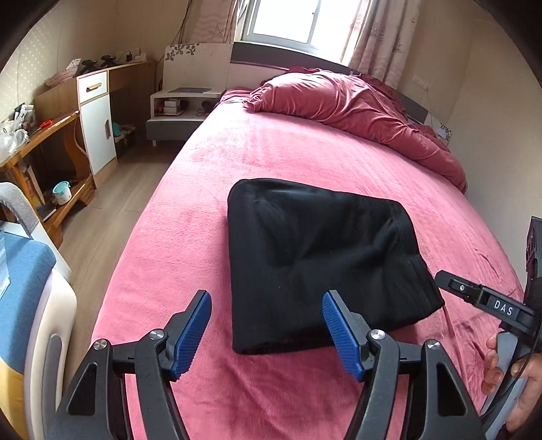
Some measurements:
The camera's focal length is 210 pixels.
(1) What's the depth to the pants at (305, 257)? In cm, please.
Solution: About 23.2 centimetres from the camera.
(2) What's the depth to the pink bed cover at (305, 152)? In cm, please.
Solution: About 56.5 centimetres from the camera.
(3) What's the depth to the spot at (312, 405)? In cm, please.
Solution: About 16.8 centimetres from the camera.
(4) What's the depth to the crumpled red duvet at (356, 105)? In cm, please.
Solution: About 84.7 centimetres from the camera.
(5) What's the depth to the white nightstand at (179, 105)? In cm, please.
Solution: About 122.9 centimetres from the camera.
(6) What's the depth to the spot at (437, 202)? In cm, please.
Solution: About 60.7 centimetres from the camera.
